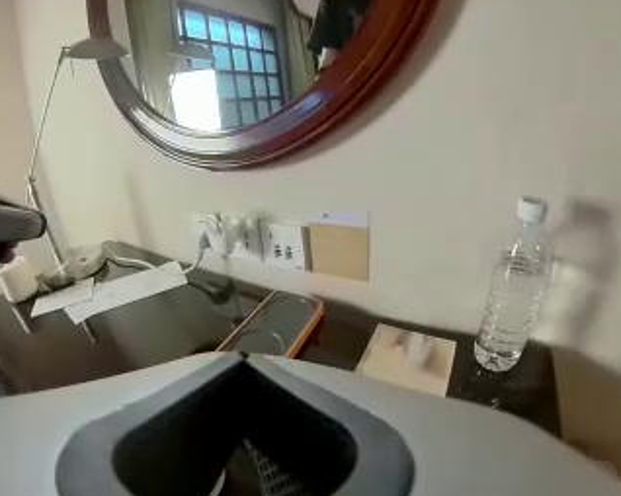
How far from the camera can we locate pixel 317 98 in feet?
1.188

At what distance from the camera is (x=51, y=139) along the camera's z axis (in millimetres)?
828

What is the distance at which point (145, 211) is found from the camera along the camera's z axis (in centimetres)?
69.2

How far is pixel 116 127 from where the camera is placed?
0.613 m

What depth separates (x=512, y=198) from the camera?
342 millimetres

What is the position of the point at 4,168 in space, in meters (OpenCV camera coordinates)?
(-1.265, -0.290, 0.792)

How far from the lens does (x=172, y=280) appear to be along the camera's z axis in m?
0.615

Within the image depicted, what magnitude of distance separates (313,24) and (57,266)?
82.7 cm

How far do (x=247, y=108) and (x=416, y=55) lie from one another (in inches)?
10.48

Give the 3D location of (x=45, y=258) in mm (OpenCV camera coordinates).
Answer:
(-1206, 95, 1033)

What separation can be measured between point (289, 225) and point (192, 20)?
0.414m

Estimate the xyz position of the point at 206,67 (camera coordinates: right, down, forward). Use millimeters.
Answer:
(-175, -316, 431)

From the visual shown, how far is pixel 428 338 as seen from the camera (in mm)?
413

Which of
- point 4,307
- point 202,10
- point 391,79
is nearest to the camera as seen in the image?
point 391,79

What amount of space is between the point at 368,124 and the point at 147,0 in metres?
0.526

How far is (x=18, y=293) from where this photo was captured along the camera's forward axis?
1.640ft

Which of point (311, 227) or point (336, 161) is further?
point (311, 227)

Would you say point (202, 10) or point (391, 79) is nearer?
point (391, 79)

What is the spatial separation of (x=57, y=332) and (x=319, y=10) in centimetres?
71.5

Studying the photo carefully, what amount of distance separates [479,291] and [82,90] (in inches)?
41.91

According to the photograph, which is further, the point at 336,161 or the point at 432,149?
the point at 336,161

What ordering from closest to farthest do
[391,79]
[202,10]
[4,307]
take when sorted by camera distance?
[391,79]
[202,10]
[4,307]

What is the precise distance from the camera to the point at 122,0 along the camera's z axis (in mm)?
433
